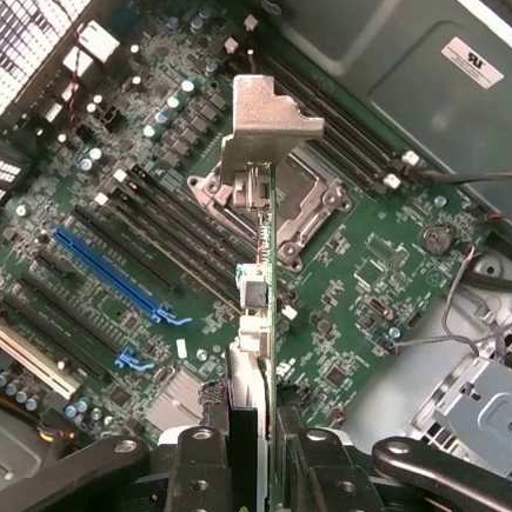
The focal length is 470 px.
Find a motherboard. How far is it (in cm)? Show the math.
Pixel: (98, 301)
Endpoints: (50, 142), (369, 380)
Size in pixels = √((369 - 50)² + (380 - 142)²) = 398 px
Actual size ≈ 28.6 cm
Distance from the camera = focal length × actual size / size in pixels = 470 × 28.6 / 398 = 33.8 cm
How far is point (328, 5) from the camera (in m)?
0.269
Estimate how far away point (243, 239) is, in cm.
33.0
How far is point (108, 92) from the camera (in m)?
0.324
